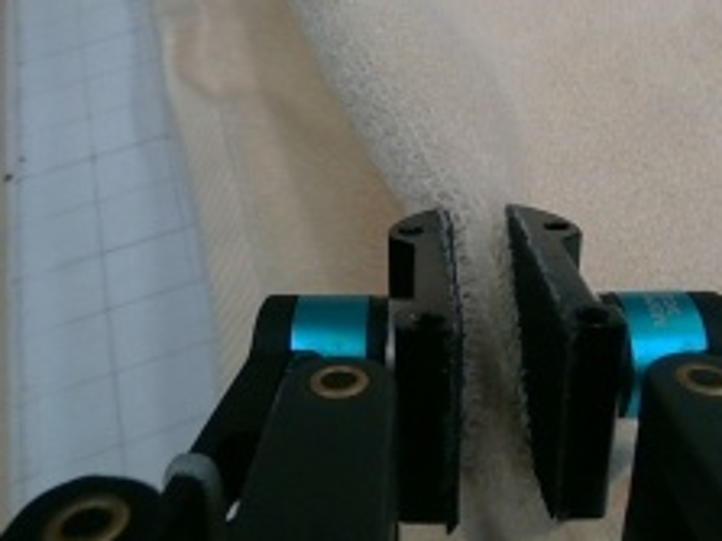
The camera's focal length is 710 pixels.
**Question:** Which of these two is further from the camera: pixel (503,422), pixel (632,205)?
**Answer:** pixel (632,205)

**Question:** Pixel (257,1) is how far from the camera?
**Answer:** about 9.4 inches

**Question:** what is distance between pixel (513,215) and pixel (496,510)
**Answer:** about 1.8 inches

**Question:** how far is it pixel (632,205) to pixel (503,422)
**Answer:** about 3.7 inches

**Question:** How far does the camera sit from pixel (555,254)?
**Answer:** about 3.6 inches

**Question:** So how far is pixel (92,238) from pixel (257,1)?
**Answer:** about 3.8 inches

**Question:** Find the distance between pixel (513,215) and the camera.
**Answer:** about 4.4 inches

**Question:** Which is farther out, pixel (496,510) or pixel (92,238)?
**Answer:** pixel (92,238)

